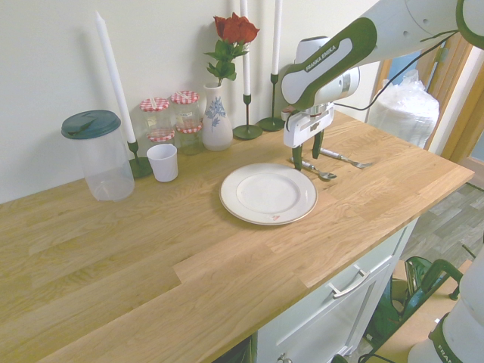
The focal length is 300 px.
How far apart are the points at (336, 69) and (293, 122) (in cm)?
23.4
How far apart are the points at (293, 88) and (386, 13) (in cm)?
21.6
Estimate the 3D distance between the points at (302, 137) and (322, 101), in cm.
15.8
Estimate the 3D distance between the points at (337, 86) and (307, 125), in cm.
17.2
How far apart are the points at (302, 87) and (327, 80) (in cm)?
6.3
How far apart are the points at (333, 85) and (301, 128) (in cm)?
16.7
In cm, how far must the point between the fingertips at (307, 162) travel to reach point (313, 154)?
4.1
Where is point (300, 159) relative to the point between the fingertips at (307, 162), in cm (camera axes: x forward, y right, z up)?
-5.8, -3.2, 0.5
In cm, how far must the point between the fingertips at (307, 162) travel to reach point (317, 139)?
7.5
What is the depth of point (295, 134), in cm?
76.4
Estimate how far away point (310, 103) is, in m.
0.63
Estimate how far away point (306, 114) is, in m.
0.78
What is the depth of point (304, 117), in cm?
76.9
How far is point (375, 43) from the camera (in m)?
0.47
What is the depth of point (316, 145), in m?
0.90
